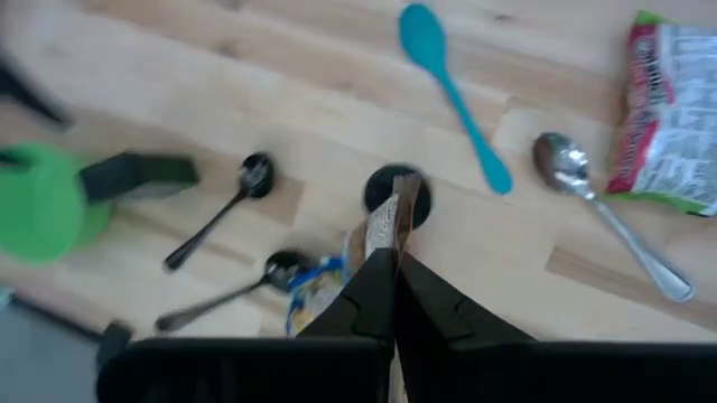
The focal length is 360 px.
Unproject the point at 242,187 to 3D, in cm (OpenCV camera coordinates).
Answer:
(-11.2, -1.6, 34.9)

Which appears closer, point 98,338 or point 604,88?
point 604,88

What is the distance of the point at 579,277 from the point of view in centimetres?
31.2

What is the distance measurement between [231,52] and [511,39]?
25.8cm

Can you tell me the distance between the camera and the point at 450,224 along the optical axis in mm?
328

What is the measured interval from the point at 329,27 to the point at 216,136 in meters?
0.151

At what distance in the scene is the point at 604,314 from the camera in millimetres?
311

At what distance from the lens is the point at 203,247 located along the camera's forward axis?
0.372 m

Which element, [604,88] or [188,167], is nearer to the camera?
[604,88]

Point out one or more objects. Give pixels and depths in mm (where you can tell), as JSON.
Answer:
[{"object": "small brownish packet", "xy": [385, 224]}, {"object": "teal spoon", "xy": [449, 83], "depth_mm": 314}]

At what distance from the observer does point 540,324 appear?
32.1cm

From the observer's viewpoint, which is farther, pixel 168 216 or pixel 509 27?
pixel 168 216

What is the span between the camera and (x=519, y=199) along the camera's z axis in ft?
1.037

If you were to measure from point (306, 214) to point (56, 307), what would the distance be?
0.317 m

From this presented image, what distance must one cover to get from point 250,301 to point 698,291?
0.396 meters

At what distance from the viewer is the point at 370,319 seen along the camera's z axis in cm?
6.4

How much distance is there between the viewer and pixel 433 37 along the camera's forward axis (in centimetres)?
31.0

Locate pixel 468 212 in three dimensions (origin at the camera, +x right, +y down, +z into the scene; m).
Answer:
(0.097, 0.007, 0.324)
